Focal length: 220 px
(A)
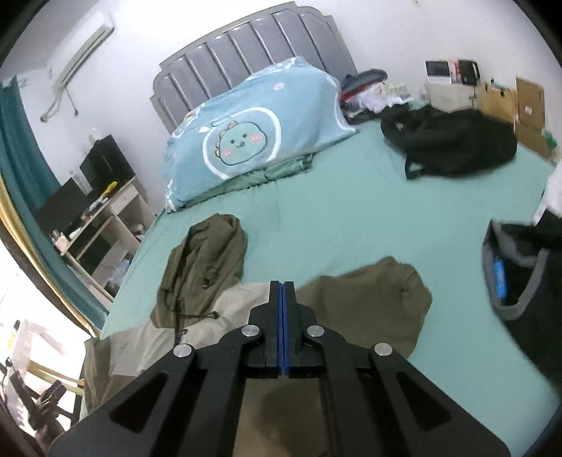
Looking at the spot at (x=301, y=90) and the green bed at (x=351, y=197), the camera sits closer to the green bed at (x=351, y=197).
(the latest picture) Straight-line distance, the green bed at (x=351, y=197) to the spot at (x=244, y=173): 40.8 cm.
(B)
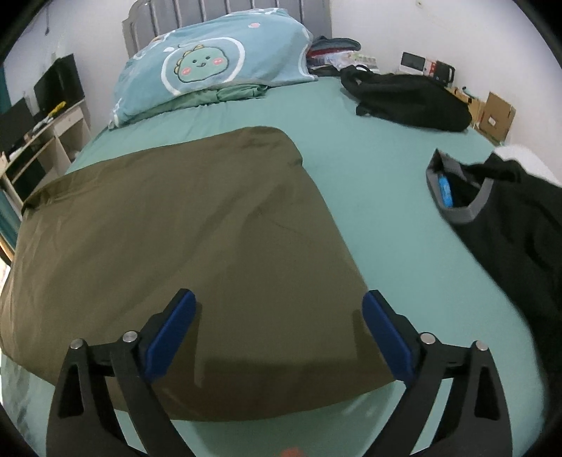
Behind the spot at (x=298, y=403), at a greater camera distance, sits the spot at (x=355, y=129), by 30.0 cm.
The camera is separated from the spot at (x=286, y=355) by 11.0 cm.
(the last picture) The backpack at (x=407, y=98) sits 37.2 cm from the camera.
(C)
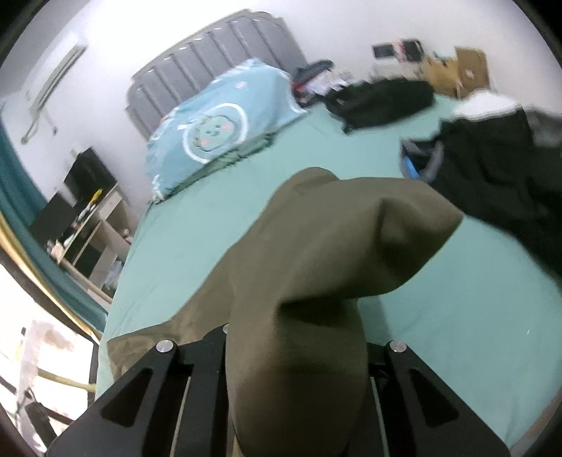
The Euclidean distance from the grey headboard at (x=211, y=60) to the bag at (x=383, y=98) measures 137.0 cm.
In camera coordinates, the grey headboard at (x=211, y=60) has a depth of 115.6 cm.
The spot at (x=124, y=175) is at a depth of 151.1 cm.
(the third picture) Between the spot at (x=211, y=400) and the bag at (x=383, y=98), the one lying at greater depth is the bag at (x=383, y=98).
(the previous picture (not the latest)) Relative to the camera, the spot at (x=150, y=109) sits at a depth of 61.1 cm.
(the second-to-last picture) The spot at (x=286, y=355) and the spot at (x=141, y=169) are 25.1 cm apart.
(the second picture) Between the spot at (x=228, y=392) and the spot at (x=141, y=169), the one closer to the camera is the spot at (x=228, y=392).
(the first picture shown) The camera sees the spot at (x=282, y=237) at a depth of 45.8 cm.
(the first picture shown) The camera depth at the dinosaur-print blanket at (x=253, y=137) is 69.6 cm.
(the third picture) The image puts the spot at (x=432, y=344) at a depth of 17.9 cm.
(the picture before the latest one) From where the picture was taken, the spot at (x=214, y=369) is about 10.2 cm away.
